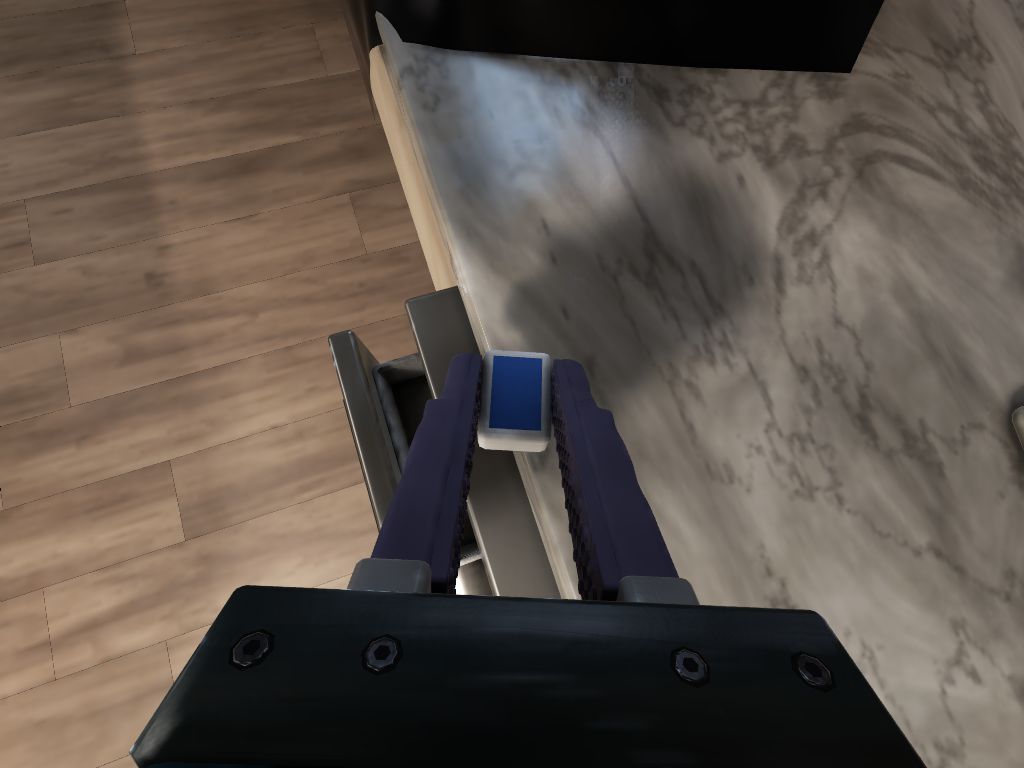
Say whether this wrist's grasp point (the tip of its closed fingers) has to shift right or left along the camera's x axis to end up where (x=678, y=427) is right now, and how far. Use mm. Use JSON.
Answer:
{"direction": "right", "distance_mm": 84}

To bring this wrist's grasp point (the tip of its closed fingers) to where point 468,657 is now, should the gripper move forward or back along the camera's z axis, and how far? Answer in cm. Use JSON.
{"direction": "back", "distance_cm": 11.6}

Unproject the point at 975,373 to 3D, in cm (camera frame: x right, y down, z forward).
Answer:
(26.1, -0.6, 24.8)

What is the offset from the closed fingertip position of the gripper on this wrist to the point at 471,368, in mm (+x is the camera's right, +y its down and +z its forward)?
(-16, -2, -17)

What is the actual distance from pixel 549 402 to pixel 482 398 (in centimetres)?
2.4

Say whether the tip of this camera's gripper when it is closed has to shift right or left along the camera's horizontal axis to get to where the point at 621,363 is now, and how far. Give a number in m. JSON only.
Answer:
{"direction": "right", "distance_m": 0.056}

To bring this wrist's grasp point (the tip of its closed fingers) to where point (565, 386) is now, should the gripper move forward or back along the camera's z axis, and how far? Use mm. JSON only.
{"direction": "back", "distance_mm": 24}

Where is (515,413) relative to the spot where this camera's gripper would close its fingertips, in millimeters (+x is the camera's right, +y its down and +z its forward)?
(0, 13, -14)

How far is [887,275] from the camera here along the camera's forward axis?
25.6 cm

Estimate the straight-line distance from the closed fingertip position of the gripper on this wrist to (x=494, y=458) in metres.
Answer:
0.108

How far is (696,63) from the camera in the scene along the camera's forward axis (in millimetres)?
273

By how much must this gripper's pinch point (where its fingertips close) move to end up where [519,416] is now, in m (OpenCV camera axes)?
(0.001, 0.014, -0.014)

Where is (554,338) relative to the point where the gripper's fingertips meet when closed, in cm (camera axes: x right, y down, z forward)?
(2.1, -2.1, 6.2)

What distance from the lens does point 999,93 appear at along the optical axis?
293 mm

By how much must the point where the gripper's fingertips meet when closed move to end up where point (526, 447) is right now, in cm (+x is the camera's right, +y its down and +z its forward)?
(0.4, 2.6, -1.0)

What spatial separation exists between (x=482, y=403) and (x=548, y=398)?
24mm

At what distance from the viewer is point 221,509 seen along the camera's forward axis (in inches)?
40.33

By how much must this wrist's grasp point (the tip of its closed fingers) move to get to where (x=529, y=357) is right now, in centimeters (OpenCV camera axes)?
(0.5, -0.7, -0.4)

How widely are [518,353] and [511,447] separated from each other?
0.115 feet

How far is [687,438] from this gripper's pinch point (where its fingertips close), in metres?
0.110
